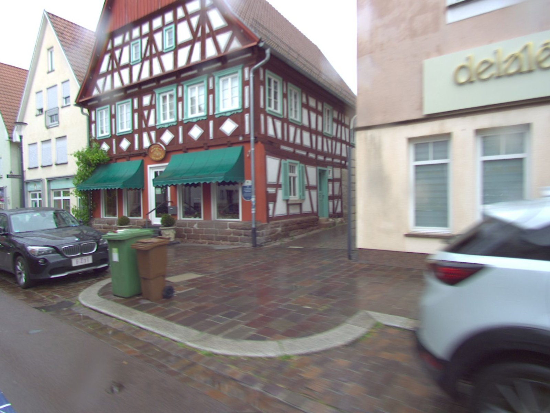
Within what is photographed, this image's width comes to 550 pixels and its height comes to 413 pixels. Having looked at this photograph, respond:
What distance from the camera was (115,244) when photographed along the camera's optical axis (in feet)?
17.3

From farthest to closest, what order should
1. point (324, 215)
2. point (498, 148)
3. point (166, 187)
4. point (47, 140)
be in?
point (47, 140) → point (324, 215) → point (166, 187) → point (498, 148)

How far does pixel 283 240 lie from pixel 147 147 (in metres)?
6.44

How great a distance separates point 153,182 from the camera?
37.4ft

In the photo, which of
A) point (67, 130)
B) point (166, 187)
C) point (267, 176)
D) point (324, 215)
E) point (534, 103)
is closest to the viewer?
point (534, 103)

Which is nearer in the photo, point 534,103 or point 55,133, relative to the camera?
point 534,103

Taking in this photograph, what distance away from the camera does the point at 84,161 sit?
14591mm

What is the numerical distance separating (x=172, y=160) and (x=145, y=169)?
1763 mm

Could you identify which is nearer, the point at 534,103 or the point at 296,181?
the point at 534,103

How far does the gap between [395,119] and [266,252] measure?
14.7ft

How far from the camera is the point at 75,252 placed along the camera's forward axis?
652cm

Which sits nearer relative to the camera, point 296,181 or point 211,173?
point 211,173

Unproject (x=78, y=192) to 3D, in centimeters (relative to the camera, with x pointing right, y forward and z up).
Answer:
(-848, 1422, 59)

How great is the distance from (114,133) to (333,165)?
981cm

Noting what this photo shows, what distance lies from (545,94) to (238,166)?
23.8 ft

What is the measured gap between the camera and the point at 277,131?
452 inches

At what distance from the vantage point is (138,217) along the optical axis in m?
13.6

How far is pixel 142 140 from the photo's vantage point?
13046 mm

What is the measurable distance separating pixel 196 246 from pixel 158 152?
3.79 metres

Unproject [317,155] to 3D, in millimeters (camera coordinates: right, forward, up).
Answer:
(1748, 14385, 2044)

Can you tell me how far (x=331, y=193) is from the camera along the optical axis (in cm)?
1582

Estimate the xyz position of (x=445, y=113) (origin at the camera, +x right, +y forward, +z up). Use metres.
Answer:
(3.11, 6.55, 1.67)

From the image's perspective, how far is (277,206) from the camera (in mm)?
11427
